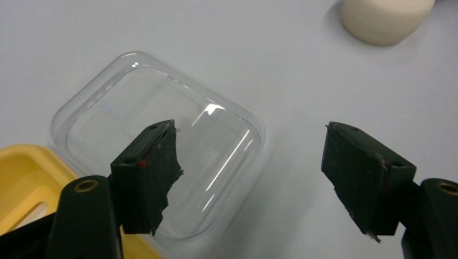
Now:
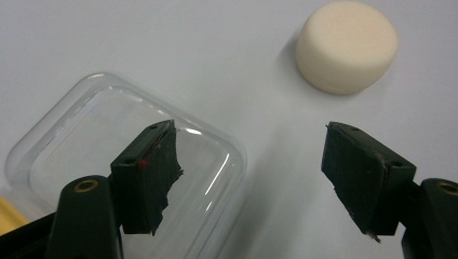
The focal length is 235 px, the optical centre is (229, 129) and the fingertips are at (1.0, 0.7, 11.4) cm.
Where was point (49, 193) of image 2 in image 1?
[84, 156]
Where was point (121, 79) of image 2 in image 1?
[153, 58]
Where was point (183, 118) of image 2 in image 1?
[207, 98]
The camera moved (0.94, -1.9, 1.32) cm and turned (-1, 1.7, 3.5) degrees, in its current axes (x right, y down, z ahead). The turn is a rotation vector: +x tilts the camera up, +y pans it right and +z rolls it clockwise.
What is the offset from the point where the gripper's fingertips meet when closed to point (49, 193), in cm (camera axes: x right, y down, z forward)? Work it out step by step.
Match in image 1: (84, 156)
Lens distortion: small
With the camera's turn undone = (84, 156) rotated by (1, -1.7, -3.5) degrees = (76, 161)
Disparity in y = 161 - 193 = -32 px
Pixels from centre = 161 - 129 = 32 px
Depth = (focal length * move down - pixels from centre * move ahead) / disparity = (235 * (-1.9) - 32 * 1.32) / (-32) = (-446.5 - 42.24) / (-32) = -488.74 / (-32) = 15.3 cm
Right of the camera ~ -11.9 cm
Down from the camera ~ 4.2 cm
From the fingertips = (right, down, depth) - fingertips = (-11.9, 4.2, 15.3) - (1.0, 0.7, 11.4) = (-12.9, 3.5, 3.9) cm
Between the fingers? no
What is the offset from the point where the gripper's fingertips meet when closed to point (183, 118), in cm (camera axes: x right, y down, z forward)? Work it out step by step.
Match in image 1: (207, 98)
Lens distortion: small
With the camera's turn undone = (207, 98) rotated by (1, -1.7, -3.5) degrees = (198, 95)
Disparity in y = 95 - 118 = -23 px
Pixels from centre = 95 - 129 = -34 px
Depth = (focal length * move down - pixels from centre * move ahead) / disparity = (235 * (-1.9) - (-34) * 1.32) / (-23) = (-446.5 - (-44.88)) / (-23) = -401.62 / (-23) = 17.5 cm
Right of the camera = (x - centre x) * depth / focal length = (183 - 229) * 17.5 / 235 = -3.4 cm
Down from the camera = (y - centre y) * depth / focal length = (118 - 129) * 17.5 / 235 = -0.8 cm
From the fingertips = (right, down, depth) - fingertips = (-3.4, -0.8, 17.5) - (1.0, 0.7, 11.4) = (-4.4, -1.5, 6.1) cm
Between the fingers? no
